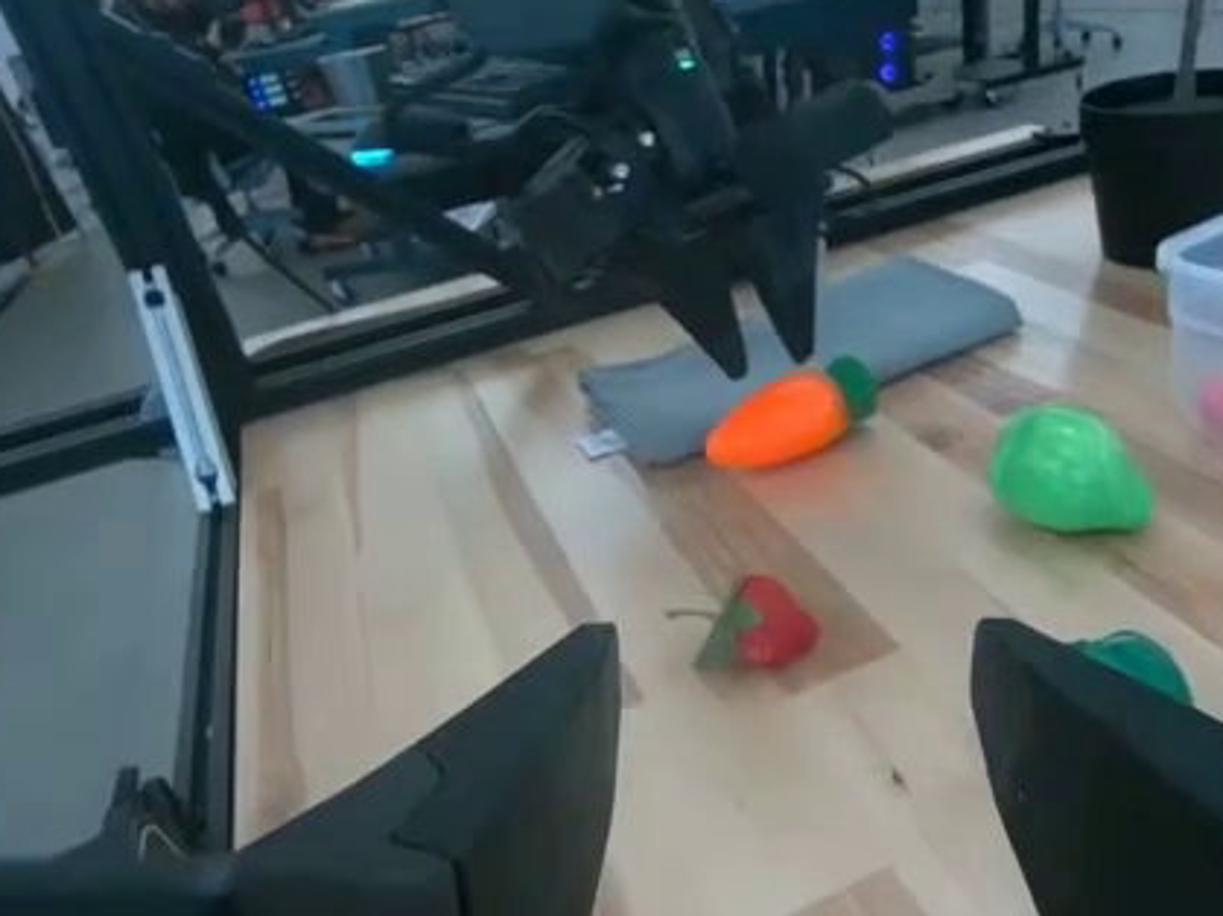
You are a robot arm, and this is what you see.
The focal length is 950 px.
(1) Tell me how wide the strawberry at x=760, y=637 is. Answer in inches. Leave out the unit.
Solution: 1.4
